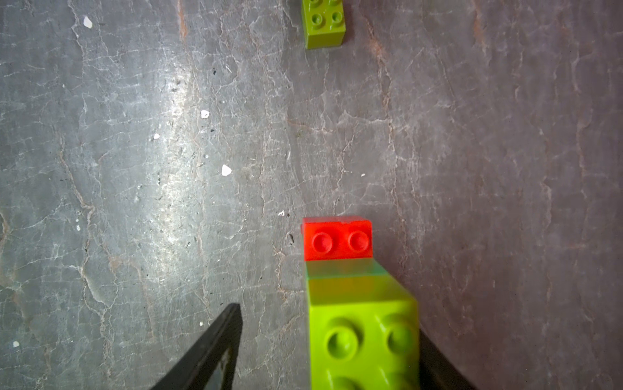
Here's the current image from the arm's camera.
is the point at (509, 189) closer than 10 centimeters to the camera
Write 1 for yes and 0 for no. 0
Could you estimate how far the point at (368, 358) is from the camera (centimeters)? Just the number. 6.1
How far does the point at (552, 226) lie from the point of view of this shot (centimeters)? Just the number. 21.3
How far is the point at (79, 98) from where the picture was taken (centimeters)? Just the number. 18.1
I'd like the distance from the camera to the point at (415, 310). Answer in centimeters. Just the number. 6.3
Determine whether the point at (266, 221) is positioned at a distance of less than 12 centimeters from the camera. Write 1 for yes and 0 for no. 0
